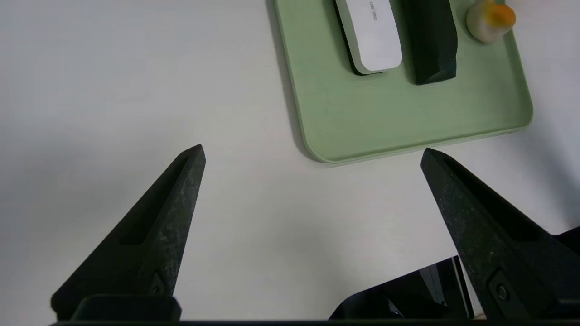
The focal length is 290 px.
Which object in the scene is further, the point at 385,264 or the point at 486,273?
the point at 385,264

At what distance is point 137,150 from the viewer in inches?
10.31

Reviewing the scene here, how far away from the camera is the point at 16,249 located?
0.224 m

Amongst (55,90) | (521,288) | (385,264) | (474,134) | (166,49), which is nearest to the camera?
(521,288)

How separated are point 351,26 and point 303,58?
64mm

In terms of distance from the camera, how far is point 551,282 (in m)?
0.068

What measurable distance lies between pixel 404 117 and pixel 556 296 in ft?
1.063

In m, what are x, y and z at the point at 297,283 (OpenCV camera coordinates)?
(0.008, 0.120, 0.295)

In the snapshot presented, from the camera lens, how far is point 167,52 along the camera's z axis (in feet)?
0.926

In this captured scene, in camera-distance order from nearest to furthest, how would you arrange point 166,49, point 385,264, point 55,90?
1. point 55,90
2. point 166,49
3. point 385,264

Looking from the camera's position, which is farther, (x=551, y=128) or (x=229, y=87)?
(x=551, y=128)

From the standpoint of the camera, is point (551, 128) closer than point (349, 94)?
No

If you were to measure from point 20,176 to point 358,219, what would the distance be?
1.024 ft

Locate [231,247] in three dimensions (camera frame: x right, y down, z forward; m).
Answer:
(-0.055, 0.079, 0.278)

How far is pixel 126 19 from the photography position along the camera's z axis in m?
0.273

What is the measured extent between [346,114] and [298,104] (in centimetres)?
6.1

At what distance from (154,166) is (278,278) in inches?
6.29

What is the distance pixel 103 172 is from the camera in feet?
0.822

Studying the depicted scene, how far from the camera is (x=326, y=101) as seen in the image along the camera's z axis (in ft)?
1.086

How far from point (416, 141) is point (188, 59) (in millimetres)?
281

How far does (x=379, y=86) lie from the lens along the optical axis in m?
0.359

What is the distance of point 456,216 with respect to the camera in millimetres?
101

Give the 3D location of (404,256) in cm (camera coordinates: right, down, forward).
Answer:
(13.5, 10.7, 34.1)
